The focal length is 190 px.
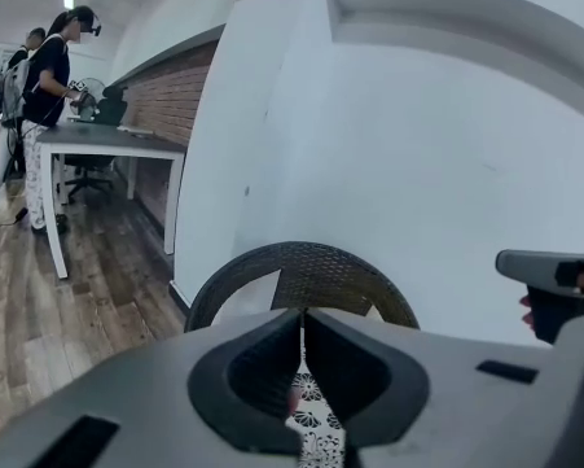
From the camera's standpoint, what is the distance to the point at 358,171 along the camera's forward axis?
54.5 cm

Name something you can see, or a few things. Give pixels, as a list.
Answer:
- cushion (316, 436)

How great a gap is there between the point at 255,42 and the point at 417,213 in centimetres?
72.6

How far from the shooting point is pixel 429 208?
0.458m

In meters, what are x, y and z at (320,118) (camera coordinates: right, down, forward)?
(0.093, -0.379, 0.572)

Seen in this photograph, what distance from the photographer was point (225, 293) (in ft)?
1.567

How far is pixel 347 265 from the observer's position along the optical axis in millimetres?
553

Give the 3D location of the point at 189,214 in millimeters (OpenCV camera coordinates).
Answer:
(-425, -73, 760)

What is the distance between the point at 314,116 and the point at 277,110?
160mm

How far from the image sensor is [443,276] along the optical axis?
467 millimetres

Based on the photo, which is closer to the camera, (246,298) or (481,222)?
(481,222)

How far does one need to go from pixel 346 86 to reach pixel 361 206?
394 millimetres

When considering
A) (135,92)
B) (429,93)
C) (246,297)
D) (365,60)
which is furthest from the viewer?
(135,92)

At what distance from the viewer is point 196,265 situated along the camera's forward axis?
796mm

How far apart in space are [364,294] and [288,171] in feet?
1.506

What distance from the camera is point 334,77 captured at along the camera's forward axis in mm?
514

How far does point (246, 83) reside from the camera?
0.490m
